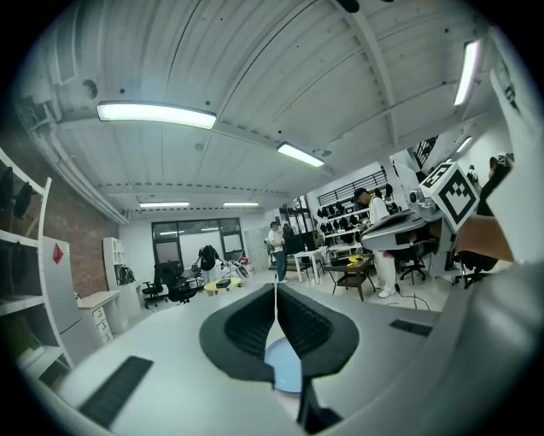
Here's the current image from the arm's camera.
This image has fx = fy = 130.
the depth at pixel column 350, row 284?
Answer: approximately 1.58 metres
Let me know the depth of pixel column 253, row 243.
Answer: approximately 5.24 metres
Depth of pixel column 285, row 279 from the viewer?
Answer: approximately 3.51 metres
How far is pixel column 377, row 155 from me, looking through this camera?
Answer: approximately 2.62 metres
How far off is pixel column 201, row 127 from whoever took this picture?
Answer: approximately 1.15 metres
